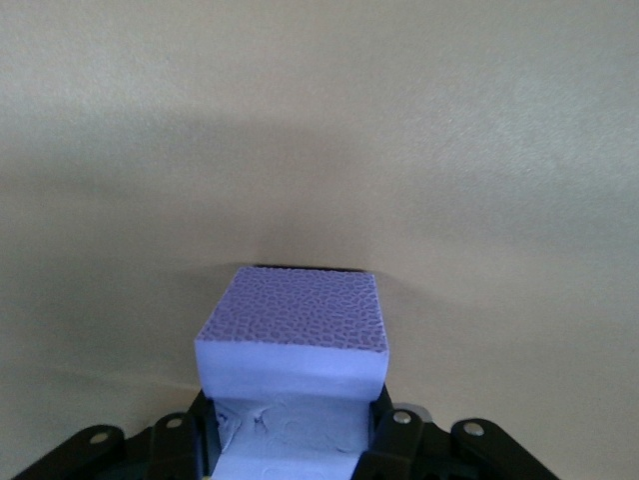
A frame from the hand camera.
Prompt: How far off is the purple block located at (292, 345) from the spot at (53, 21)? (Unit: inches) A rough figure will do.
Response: 7

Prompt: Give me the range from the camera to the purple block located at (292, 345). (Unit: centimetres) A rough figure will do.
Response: 12

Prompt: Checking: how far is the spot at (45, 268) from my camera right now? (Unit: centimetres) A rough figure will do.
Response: 19

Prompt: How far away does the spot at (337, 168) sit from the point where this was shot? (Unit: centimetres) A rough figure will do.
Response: 17

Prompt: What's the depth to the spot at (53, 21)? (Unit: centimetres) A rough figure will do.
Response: 16

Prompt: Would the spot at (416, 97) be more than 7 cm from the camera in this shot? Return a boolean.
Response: True

